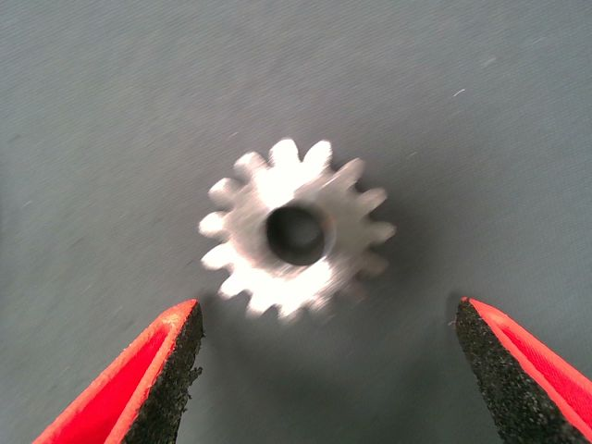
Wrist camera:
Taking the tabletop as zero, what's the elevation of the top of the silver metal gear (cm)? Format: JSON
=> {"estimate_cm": 2.4}
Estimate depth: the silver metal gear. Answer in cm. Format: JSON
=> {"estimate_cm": 7.8}
